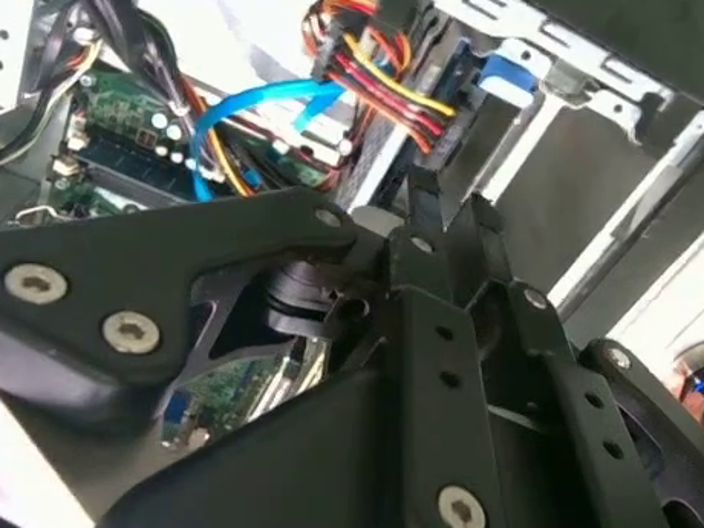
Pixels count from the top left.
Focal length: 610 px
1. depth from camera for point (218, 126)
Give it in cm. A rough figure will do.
The estimated depth of point (218, 126) from the camera is 30 centimeters.
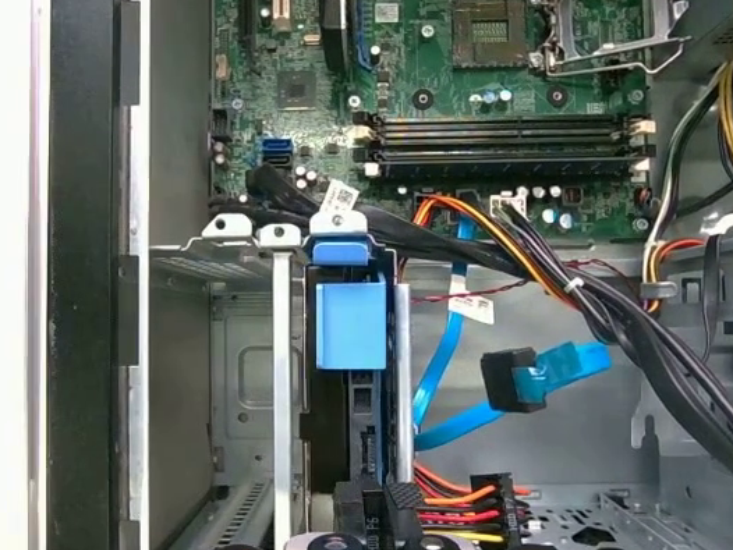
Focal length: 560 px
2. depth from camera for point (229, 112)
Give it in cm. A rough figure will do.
The estimated depth of point (229, 112) from the camera is 31 centimeters.
